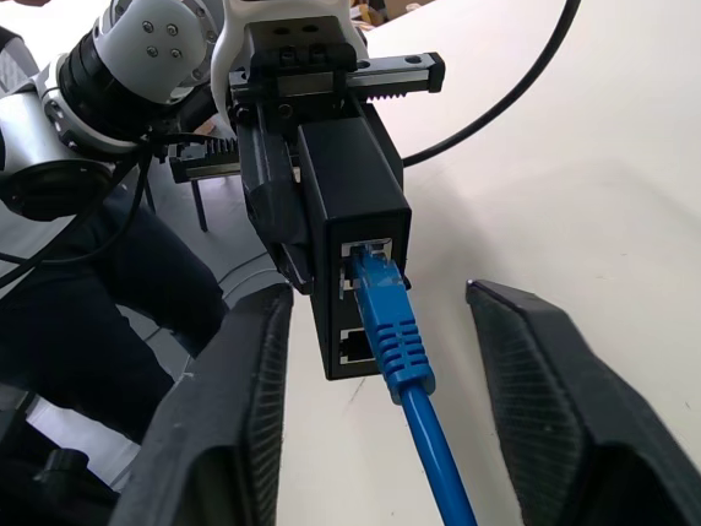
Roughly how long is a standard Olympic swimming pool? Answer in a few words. 50 metres
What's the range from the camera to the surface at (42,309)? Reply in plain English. Depth: 60.0 centimetres.
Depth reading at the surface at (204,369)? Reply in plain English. Looks like 6.9 centimetres.
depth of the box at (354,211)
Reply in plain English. Roughly 10.7 centimetres.
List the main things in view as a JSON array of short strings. ["network cable", "black box with ports", "gripper fingers", "robot arm", "table", "person's legs", "black cable"]
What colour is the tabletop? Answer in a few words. White or off-white
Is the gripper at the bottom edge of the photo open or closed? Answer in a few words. It is open
